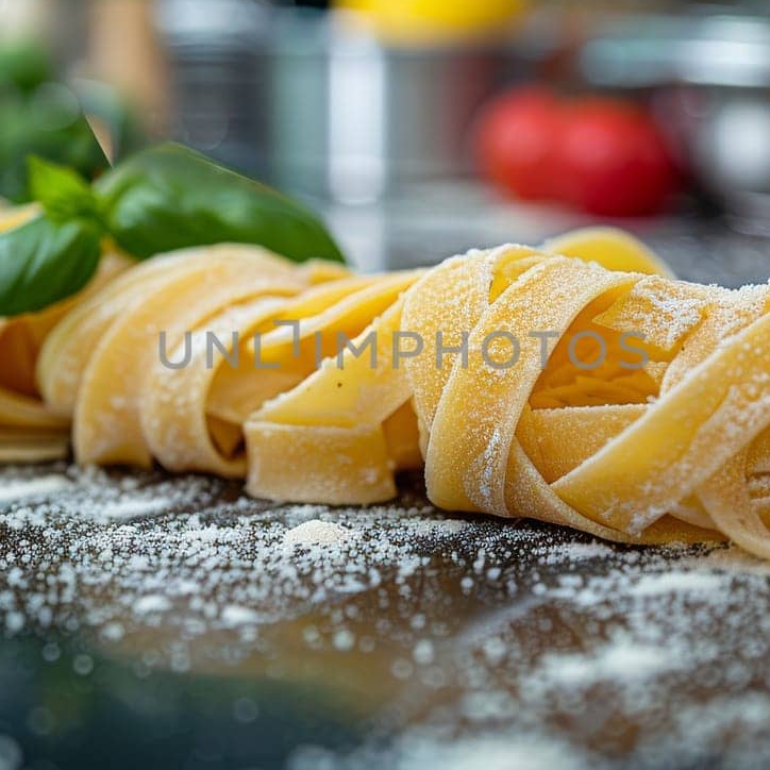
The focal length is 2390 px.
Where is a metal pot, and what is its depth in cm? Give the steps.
Pixel: (374, 106)
Edge pixels: (269, 114), (528, 66)
Apparent size = sqrt((528 - 269)^2 + (114 - 66)^2) = 263 px
Real size: about 10.8 cm
Depth = focal length * real size / apparent size = 2390 * 10.8 / 263 = 98.1 cm
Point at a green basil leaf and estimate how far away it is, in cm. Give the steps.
Pixel: (203, 208)
Edge pixels: (96, 187), (334, 239)
Apparent size = sqrt((334 - 96)^2 + (239 - 187)^2) = 244 px
Real size: about 6.1 cm
Depth = focal length * real size / apparent size = 2390 * 6.1 / 244 = 59.8 cm
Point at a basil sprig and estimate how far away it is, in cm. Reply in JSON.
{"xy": [96, 216], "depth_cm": 58.0}
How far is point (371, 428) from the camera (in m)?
0.527
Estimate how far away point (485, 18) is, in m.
1.004
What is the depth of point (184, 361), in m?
0.544
